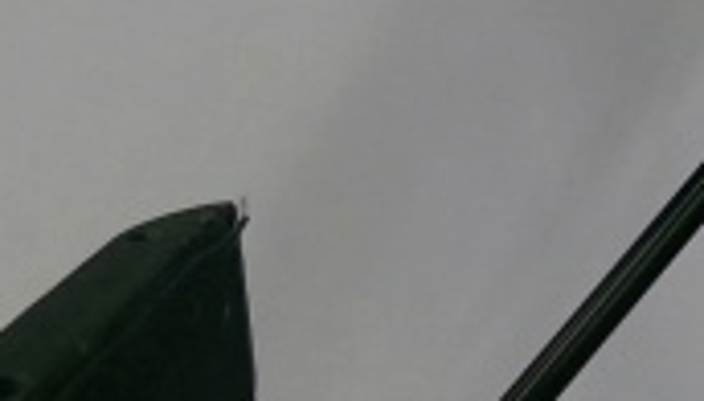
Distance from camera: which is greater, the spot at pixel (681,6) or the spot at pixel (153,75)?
The spot at pixel (153,75)
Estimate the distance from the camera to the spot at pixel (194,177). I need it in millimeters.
Approximately 308 mm
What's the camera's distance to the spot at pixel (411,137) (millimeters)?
Approximately 274 mm
